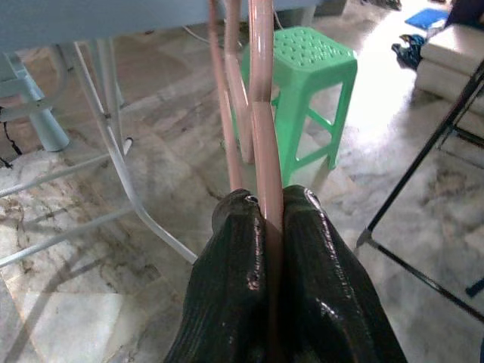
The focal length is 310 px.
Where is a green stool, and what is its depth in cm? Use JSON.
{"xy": [311, 63], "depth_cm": 79.4}
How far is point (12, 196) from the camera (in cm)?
94.4
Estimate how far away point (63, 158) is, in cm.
106.7
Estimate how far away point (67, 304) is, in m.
0.758
